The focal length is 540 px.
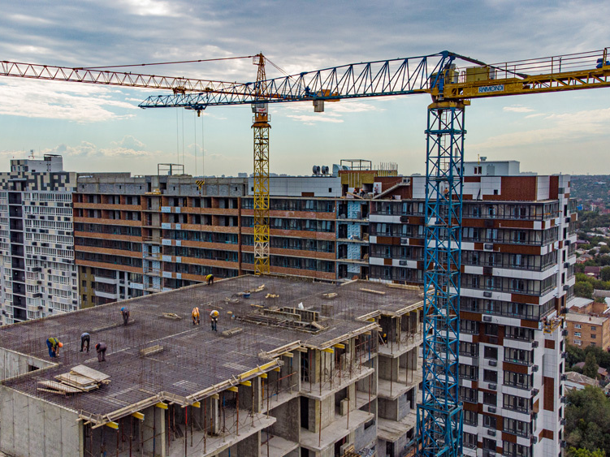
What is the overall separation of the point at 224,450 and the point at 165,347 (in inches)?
315

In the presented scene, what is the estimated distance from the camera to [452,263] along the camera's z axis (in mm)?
62133

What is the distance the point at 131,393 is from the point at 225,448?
5.82m

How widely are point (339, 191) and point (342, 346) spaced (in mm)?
41195

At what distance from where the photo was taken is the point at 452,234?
6160cm

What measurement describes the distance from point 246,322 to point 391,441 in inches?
667

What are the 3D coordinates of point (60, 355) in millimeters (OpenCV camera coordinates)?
(-15668, 8123, 33803)

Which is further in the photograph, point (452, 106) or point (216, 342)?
point (452, 106)

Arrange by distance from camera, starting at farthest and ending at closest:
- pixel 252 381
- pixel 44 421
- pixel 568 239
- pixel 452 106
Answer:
pixel 568 239 → pixel 452 106 → pixel 252 381 → pixel 44 421

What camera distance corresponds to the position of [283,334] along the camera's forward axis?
39.5 metres

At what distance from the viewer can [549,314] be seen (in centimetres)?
6242

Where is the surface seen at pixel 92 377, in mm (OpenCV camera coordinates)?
(-11347, 7971, 28191)

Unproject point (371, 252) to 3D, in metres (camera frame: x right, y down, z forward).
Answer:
(8.88, 3.25, 72.10)

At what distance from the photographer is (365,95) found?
71.3 meters

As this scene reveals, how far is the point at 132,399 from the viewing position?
88.1ft

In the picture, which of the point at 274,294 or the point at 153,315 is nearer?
the point at 153,315

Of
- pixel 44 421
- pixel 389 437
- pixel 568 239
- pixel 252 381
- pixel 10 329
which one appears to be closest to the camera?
pixel 44 421

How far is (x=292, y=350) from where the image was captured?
35.8 meters

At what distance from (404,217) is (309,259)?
56.1 feet

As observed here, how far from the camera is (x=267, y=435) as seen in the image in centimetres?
3605

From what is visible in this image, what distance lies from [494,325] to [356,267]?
20071 mm

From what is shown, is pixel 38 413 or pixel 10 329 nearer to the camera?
pixel 38 413

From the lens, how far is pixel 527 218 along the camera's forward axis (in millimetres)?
60223
